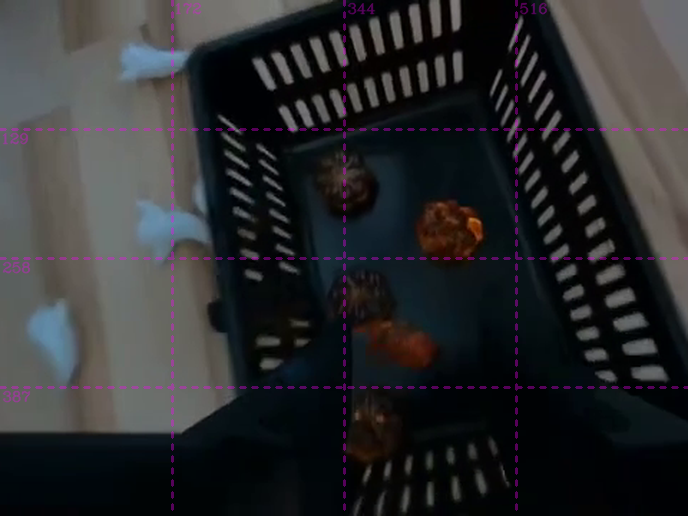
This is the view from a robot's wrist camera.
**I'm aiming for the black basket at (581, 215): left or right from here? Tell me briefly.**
Looks like right.

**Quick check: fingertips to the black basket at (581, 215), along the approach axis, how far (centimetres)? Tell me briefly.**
3.9 centimeters from the fingertips.

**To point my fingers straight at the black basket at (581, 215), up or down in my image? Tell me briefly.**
Shift up, then it points at the black basket at (581, 215).

